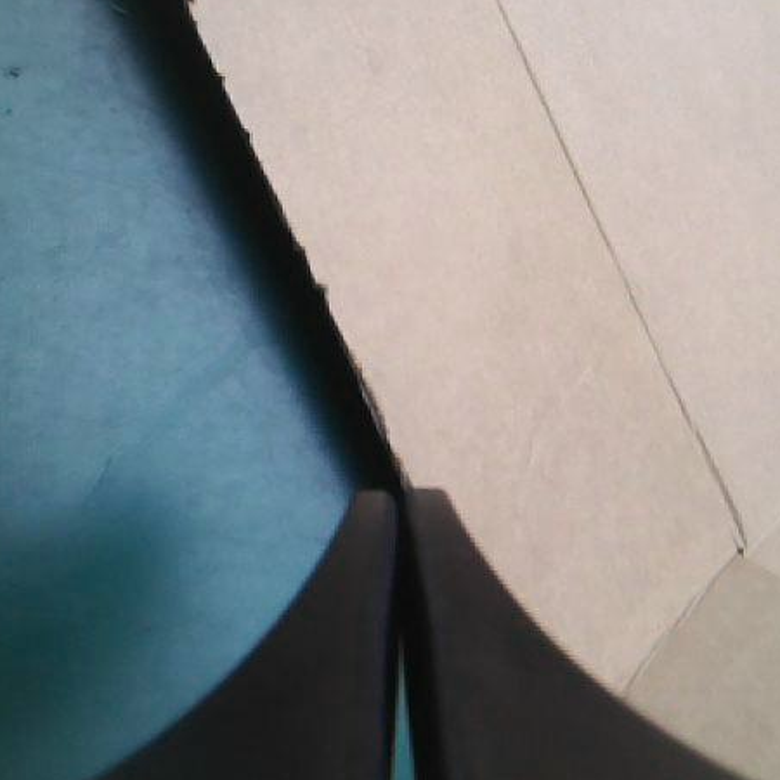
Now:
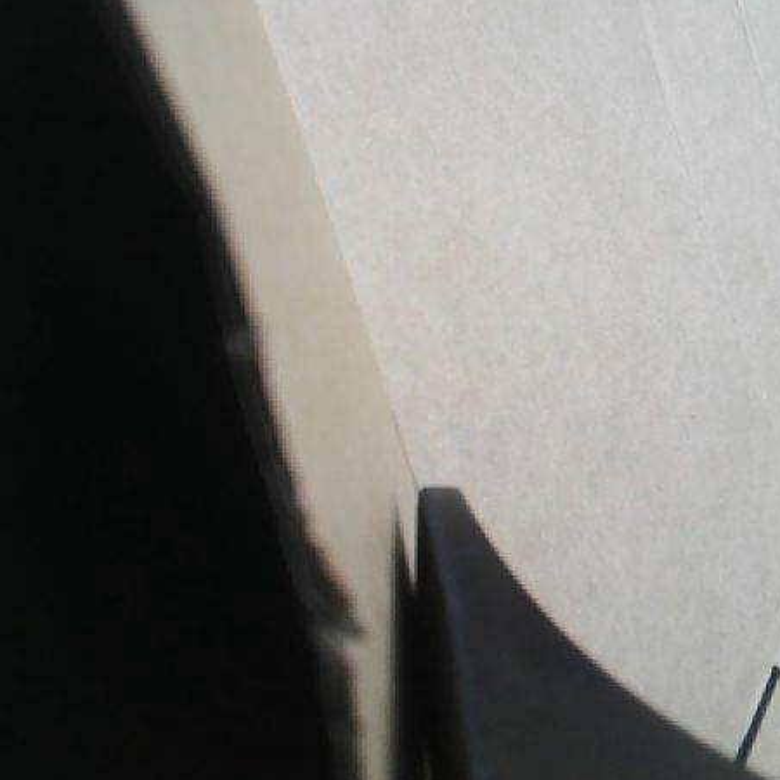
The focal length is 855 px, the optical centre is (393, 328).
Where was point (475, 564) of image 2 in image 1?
on the gripper
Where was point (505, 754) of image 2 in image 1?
on the gripper
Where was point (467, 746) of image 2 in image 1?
on the gripper
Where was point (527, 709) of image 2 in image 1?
on the gripper
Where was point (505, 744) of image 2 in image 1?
on the gripper
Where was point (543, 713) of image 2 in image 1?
on the gripper
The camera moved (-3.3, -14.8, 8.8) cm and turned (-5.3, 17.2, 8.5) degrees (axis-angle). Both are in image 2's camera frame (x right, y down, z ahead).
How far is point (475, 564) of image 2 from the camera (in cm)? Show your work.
In image 1: it moves with the camera, so can't triangulate
Estimated depth ≈ 9.4 cm
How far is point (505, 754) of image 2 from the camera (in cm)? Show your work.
In image 1: it moves with the camera, so can't triangulate
Estimated depth ≈ 6.1 cm
